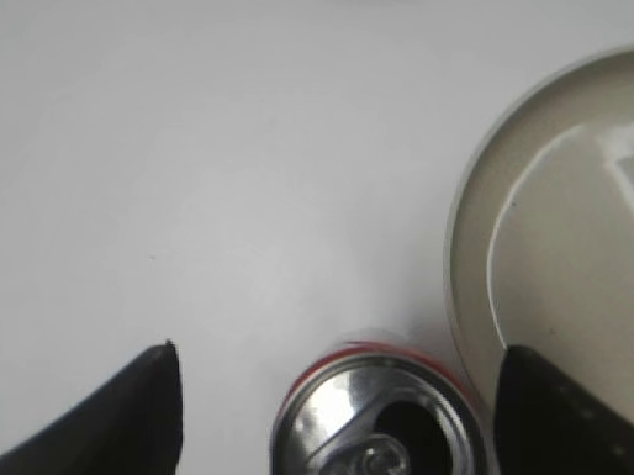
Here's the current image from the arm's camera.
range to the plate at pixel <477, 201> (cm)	24.9
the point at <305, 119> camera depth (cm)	27.5
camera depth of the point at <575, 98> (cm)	24.6
